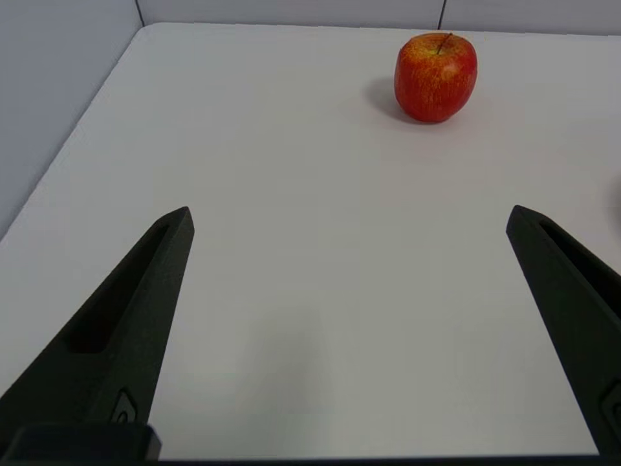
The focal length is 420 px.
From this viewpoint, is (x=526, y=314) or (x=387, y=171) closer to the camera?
(x=526, y=314)

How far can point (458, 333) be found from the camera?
273 millimetres

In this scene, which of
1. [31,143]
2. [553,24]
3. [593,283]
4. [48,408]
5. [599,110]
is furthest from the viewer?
[553,24]

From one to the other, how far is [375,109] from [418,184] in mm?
117

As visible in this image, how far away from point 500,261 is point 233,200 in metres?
0.219

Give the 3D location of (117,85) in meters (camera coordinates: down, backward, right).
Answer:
(-0.165, -0.473, -0.216)

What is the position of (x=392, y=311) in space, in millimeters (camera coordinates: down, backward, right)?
(54, -284, 56)

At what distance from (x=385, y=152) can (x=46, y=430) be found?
368 millimetres

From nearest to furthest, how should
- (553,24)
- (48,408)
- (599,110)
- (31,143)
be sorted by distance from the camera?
(48,408) < (31,143) < (599,110) < (553,24)

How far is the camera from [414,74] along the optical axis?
38.5 centimetres

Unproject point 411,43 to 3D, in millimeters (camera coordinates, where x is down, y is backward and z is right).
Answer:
(-180, -394, 96)

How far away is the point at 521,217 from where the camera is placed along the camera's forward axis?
0.114 metres

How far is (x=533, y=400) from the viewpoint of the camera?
0.796 ft

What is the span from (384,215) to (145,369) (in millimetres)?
278

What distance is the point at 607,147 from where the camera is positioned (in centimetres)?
39.6

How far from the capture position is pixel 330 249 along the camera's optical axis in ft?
1.047

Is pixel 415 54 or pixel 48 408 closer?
pixel 48 408

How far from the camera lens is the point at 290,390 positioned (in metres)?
0.251

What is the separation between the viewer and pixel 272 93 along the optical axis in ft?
1.510

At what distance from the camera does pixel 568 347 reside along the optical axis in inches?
3.57

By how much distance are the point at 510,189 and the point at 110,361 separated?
1.185ft

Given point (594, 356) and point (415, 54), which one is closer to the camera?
point (594, 356)

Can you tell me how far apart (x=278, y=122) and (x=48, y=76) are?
0.214 m
